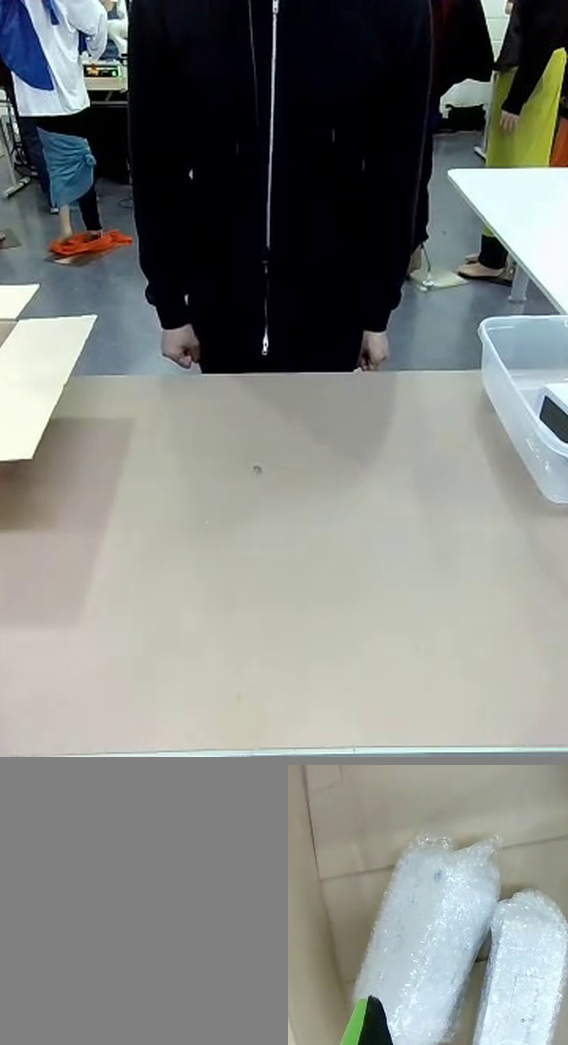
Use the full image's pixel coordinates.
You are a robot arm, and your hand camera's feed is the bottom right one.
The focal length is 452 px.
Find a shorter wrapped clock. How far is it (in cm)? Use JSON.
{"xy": [519, 1001], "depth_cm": 30.4}
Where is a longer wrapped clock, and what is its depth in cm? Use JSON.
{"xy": [426, 948], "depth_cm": 30.6}
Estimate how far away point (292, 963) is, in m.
0.313
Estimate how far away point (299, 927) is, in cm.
33.5
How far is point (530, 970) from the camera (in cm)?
30.5
